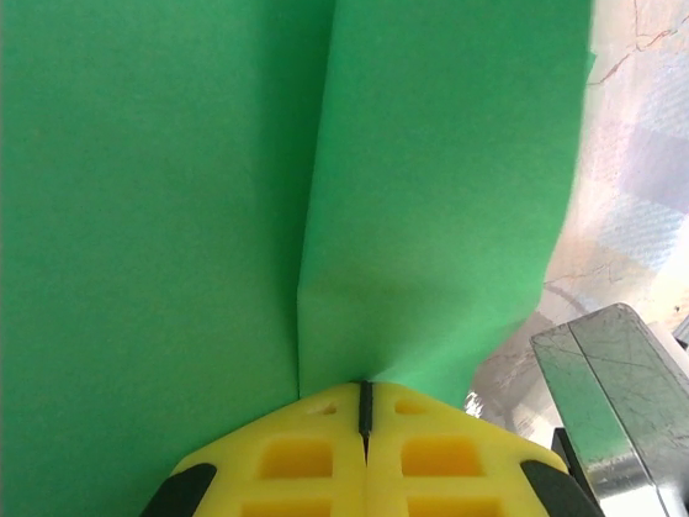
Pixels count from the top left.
What's the offset between my fingertips and the paper at pixel x=159, y=177, per axis of my own frame (cm)? -> Left by 2.2 centimetres, up by 5.5 centimetres, back by 2.1 centimetres
Compute the x-y correction (end-effector frame, no approach) needed to point the gripper at the metal bracket at pixel x=615, y=399. Use cm. -> Right by 4.5 centimetres, up by 0.6 centimetres
